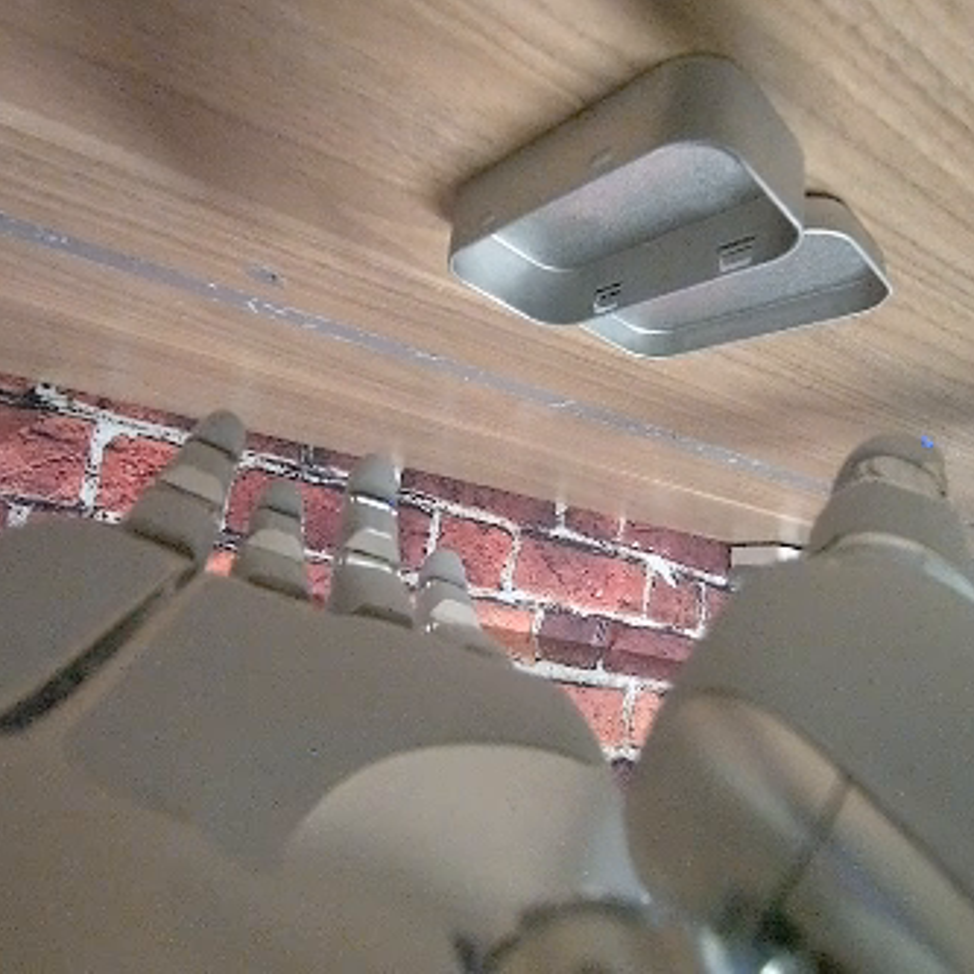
(1) how long is the tin
Solution: 0.098 m.
